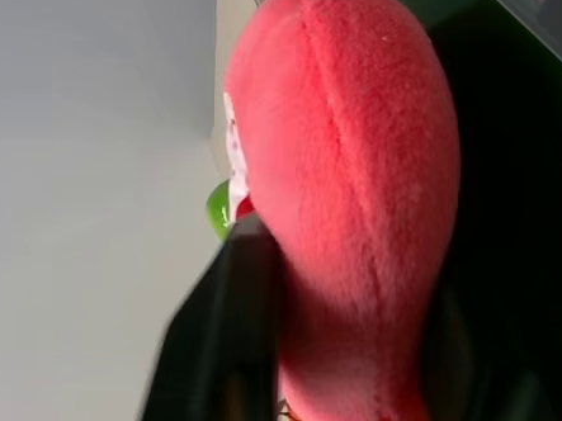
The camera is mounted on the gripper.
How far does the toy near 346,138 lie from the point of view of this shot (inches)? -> 2.5 inches.
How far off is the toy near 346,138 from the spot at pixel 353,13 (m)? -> 0.019 metres.
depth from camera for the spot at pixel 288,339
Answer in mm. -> 79 millimetres.
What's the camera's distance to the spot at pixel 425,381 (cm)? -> 7.6 centimetres.
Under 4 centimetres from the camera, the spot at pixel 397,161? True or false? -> False.
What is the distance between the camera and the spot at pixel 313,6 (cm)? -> 6.9 centimetres.
